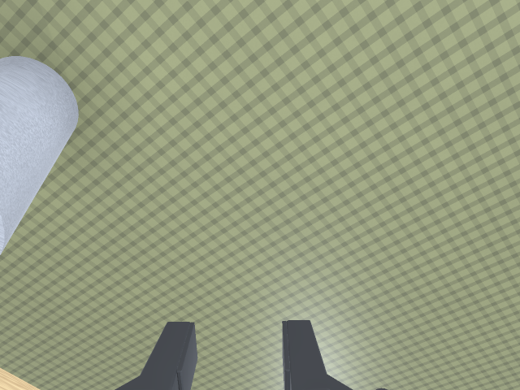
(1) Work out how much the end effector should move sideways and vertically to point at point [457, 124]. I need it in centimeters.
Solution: right by 10.4 centimetres, up by 4.9 centimetres
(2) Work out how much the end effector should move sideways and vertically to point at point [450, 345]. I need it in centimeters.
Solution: right by 14.5 centimetres, down by 12.2 centimetres
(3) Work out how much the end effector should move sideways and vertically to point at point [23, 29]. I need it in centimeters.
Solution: left by 10.3 centimetres, up by 9.3 centimetres
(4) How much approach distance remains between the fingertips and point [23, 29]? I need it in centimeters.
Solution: 9.7 centimetres
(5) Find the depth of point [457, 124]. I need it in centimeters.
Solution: 21.0 centimetres
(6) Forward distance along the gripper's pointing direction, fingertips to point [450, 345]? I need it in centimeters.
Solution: 15.2 centimetres
